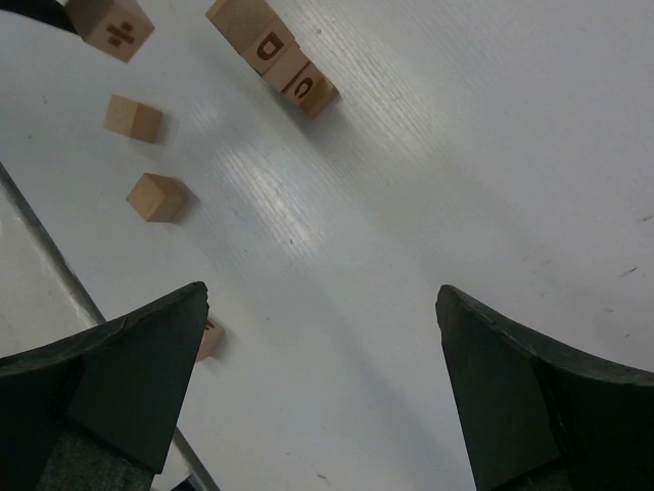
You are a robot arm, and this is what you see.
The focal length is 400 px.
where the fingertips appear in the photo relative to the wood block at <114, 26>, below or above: Below.
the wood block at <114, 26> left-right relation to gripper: Left.
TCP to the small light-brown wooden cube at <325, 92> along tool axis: 199 mm.
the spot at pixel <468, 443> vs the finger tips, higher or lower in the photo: Lower.
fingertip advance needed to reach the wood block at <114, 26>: 151 mm.
